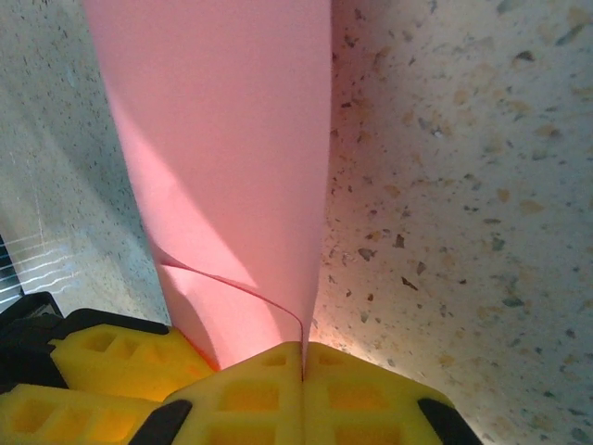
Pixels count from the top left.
Q1. How far back from the lens is the spot at pixel (x=195, y=399)? Reply in plain English.
A1. It's about 2.5 inches away.

Q2. Between the spot at pixel (x=116, y=240) and the spot at pixel (x=209, y=153), what's the distance? Reply in plain English.
A2. Approximately 5.0 inches.

Q3. From the camera's point of view, which is nearer: the spot at pixel (x=38, y=92) or the spot at pixel (x=227, y=375)? Reply in plain English.
A3. The spot at pixel (x=227, y=375) is closest.

